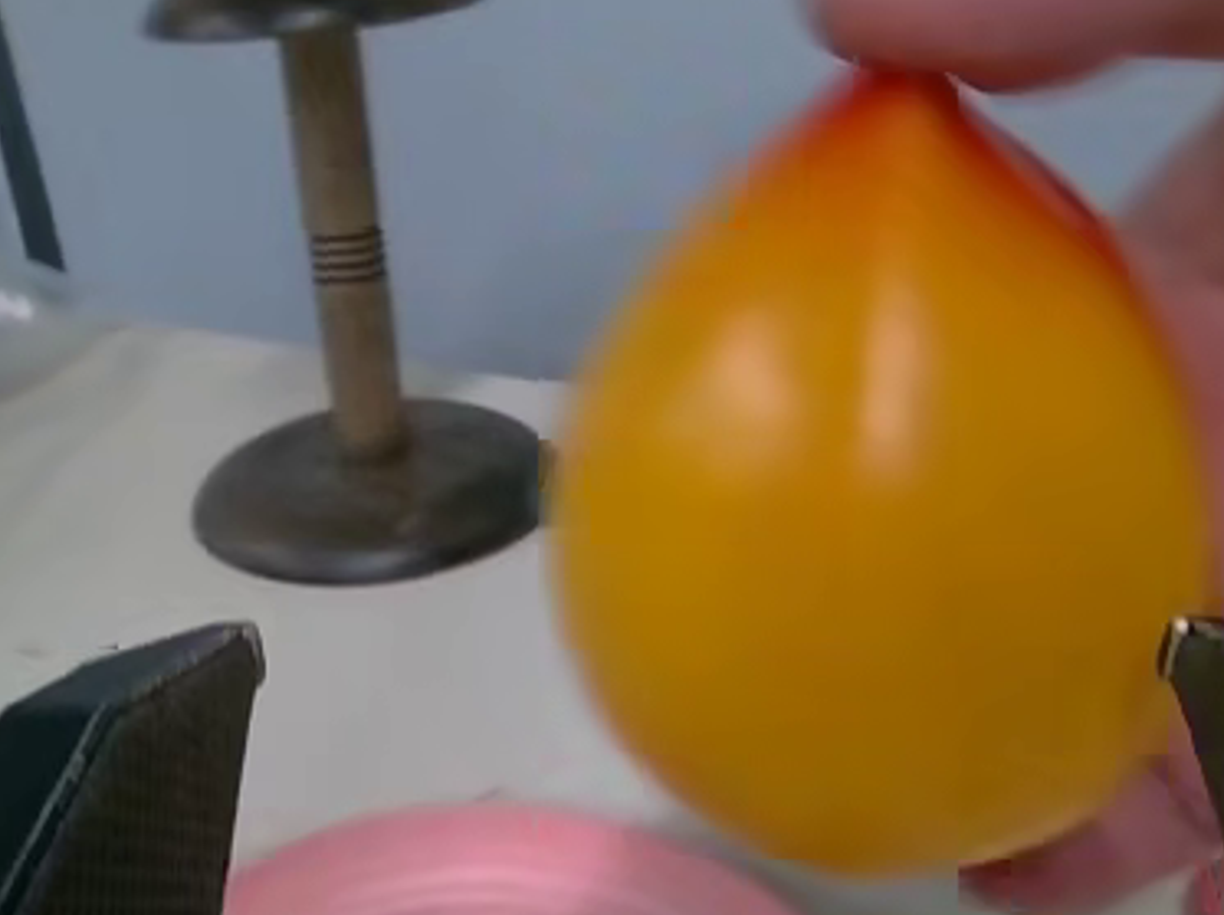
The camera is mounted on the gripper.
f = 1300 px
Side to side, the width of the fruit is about 65mm.
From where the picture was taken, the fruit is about 104mm away.
